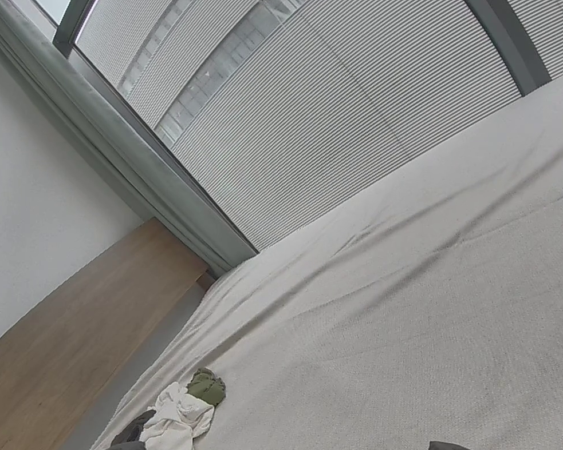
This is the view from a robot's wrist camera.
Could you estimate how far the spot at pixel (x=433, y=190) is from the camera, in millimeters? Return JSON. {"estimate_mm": 623}
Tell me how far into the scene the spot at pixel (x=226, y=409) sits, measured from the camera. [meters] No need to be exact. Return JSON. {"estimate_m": 0.44}
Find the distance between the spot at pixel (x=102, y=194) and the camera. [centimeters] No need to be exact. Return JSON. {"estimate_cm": 139}
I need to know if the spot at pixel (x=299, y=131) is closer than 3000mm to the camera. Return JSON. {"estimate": true}
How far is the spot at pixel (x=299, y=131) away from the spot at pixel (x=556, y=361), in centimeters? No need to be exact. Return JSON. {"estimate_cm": 115}
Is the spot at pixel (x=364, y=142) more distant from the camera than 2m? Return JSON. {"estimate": false}
